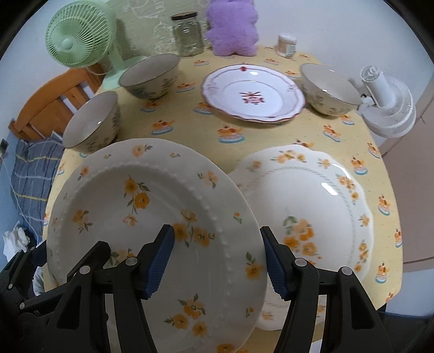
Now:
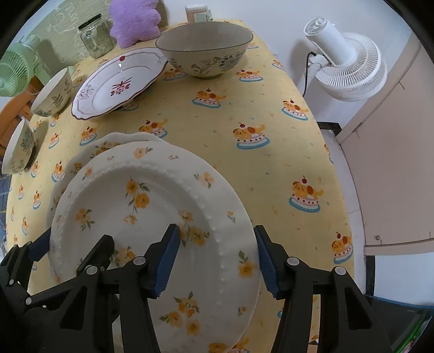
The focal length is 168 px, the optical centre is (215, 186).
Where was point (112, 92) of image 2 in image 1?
[246, 100]
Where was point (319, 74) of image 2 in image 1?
[365, 112]
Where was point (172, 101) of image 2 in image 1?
[310, 128]
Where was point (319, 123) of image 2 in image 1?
hidden
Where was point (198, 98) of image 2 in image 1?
[326, 131]
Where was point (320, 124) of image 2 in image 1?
hidden
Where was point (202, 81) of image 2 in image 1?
[322, 116]
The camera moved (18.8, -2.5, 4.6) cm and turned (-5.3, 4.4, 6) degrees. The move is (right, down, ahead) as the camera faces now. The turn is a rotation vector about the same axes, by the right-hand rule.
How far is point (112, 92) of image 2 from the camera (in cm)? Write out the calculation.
Same point in image 1: (246, 100)
Lens distortion: too large to triangulate
Estimated depth ≈ 20.7 cm
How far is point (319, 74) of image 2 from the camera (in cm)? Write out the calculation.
Same point in image 1: (365, 112)
Lens distortion: too large to triangulate
Estimated depth ≈ 36.9 cm
